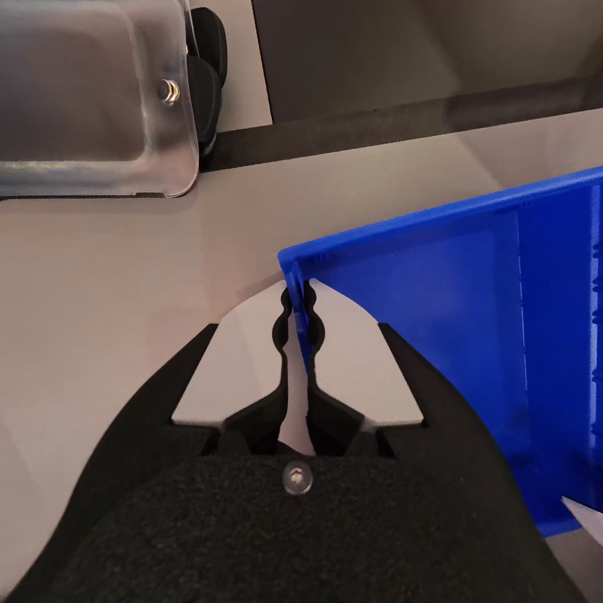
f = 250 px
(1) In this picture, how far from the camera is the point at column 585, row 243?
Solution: 169 mm
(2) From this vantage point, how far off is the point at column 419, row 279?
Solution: 214 mm
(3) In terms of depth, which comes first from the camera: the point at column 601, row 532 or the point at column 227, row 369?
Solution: the point at column 227, row 369
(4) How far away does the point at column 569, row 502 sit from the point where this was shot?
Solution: 198 mm
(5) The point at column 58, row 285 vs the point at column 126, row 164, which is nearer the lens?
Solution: the point at column 126, row 164
